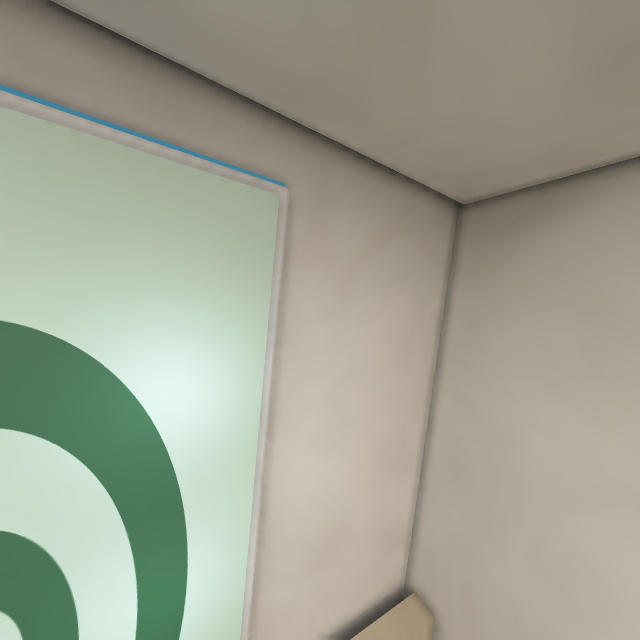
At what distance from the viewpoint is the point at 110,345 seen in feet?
1.268

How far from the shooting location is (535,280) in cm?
66.9

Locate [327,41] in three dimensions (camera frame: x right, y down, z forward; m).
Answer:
(0.011, -0.400, 0.360)

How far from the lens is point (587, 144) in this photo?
1.670 ft

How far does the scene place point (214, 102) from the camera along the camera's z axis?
471mm

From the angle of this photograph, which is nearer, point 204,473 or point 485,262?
point 204,473

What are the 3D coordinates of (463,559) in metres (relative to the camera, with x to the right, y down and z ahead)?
(0.452, 0.754, 0.791)

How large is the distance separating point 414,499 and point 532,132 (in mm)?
1134

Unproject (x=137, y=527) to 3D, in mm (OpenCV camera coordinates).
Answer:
(-316, 359, 435)

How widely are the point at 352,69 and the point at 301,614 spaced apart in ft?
4.276

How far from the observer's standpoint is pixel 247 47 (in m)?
0.382

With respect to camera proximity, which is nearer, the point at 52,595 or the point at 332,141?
the point at 52,595

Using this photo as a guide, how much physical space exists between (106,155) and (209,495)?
1.965ft

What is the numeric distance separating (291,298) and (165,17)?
18.48 inches

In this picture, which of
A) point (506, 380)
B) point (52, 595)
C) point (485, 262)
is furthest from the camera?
point (485, 262)

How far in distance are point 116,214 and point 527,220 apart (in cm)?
93.5

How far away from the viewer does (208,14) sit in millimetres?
341

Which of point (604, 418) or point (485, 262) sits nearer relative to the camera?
point (604, 418)

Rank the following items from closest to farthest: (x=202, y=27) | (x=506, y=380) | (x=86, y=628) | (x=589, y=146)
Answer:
(x=202, y=27)
(x=86, y=628)
(x=589, y=146)
(x=506, y=380)

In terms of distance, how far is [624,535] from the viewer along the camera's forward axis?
20.43 inches

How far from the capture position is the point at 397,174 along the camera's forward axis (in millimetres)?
712

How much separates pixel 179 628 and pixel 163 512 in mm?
261

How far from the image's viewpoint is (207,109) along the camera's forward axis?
46.7 cm
